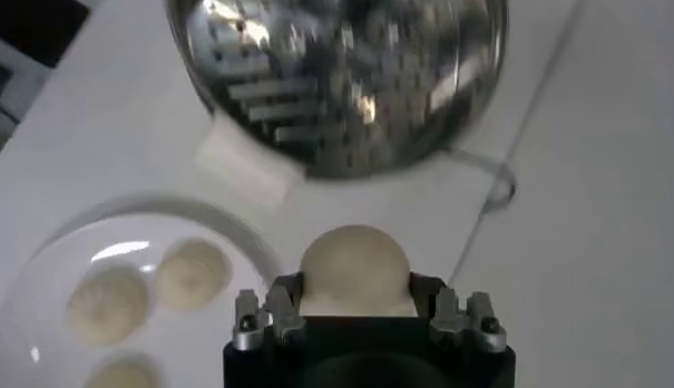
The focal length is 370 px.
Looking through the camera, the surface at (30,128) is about 16.8 inches away.
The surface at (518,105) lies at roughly 23.9 inches from the camera.
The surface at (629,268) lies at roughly 25.8 inches from the camera.
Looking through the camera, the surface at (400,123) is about 13.9 inches away.
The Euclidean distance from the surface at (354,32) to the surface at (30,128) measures 15.3 inches.
